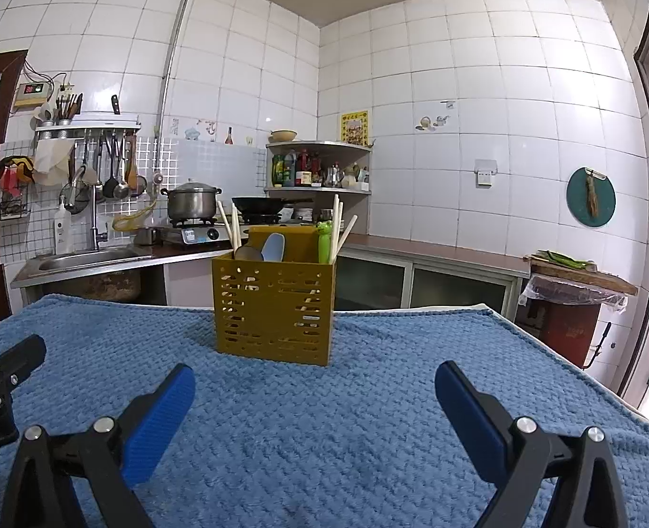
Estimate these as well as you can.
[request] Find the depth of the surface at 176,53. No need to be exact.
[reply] approx. 127 cm
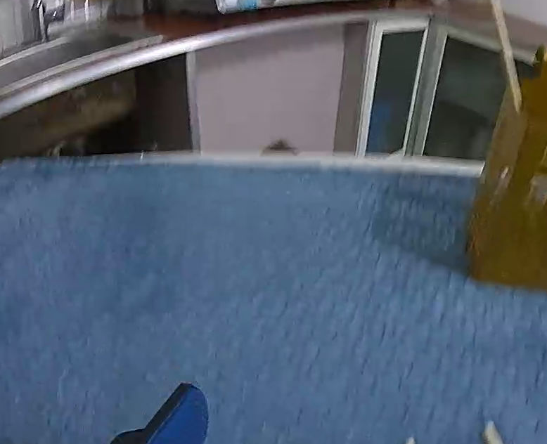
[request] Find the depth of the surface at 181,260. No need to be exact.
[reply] approx. 32 cm
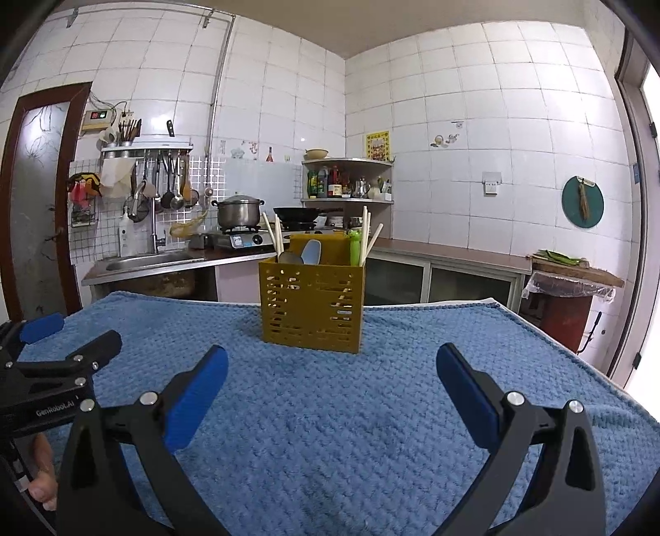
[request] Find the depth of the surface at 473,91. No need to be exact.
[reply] approx. 133 cm
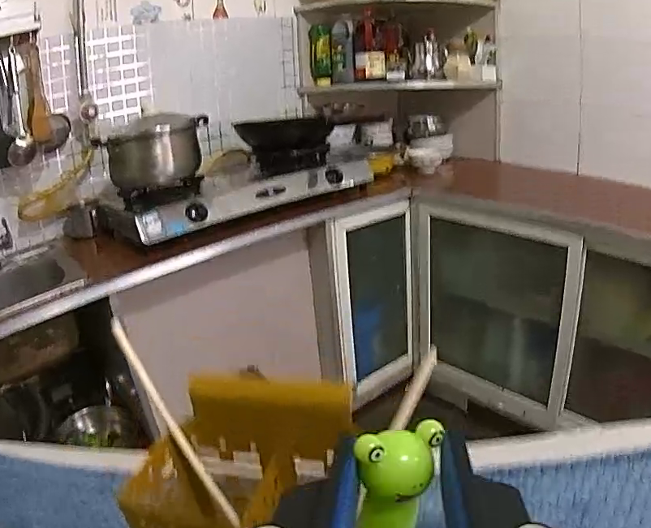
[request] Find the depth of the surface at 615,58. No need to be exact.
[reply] approx. 136 cm
